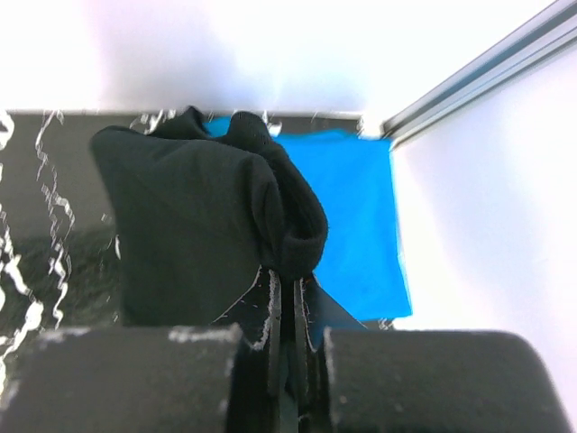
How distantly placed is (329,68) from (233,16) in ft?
0.365

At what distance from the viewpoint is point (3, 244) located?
11.81 inches

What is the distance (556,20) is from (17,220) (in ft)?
1.544

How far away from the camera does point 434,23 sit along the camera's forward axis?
0.271 meters

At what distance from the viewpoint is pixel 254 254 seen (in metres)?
0.136

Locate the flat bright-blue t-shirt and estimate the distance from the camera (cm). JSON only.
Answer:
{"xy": [347, 217], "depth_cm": 38.6}

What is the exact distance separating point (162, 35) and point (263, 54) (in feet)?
0.257

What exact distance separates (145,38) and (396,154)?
34.7 cm

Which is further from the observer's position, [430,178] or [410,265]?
[410,265]

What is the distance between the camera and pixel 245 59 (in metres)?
0.288

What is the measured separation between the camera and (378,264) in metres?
0.386

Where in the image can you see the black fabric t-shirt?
[190,217]

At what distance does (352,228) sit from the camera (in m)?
0.386

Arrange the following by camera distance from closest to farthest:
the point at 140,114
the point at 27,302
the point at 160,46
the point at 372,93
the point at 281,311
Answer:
the point at 281,311
the point at 160,46
the point at 27,302
the point at 140,114
the point at 372,93

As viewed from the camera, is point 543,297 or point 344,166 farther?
point 344,166

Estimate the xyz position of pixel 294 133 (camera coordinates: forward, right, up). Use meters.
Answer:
(0.407, 0.003, 0.100)

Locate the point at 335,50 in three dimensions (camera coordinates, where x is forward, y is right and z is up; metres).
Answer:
(0.290, 0.036, 0.141)

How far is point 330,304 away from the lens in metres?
0.096

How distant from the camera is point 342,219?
0.384 meters
